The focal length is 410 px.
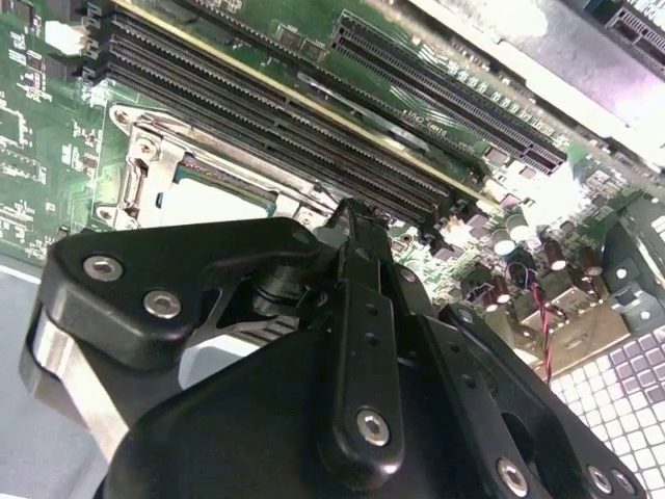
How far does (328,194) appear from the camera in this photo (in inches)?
6.86

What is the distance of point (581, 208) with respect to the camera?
0.168 m

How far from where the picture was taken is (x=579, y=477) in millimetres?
74

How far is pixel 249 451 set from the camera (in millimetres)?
58

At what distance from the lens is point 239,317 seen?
4.05 inches

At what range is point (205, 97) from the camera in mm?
147

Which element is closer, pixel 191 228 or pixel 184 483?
pixel 184 483

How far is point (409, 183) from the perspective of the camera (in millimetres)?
164

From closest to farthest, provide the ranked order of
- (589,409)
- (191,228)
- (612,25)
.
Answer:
(191,228), (612,25), (589,409)

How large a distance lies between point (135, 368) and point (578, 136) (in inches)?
3.38

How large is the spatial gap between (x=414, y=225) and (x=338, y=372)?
114mm

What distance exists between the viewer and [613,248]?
0.574 feet

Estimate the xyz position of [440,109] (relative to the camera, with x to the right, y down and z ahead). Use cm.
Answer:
(3.6, -4.5, 13.5)

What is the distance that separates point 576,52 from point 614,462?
0.078 m

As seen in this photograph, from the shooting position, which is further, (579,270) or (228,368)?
(579,270)

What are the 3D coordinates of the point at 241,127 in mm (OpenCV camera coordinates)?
(-33, -45, 154)

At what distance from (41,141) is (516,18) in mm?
184

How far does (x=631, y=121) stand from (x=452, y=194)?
8.8 cm

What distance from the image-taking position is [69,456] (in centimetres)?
18.3

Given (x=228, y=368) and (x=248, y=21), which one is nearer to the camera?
(x=228, y=368)

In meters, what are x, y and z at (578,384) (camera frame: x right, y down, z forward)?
(0.107, 0.059, 0.176)

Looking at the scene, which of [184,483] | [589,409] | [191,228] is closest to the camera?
[184,483]

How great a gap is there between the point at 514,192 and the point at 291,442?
141 mm
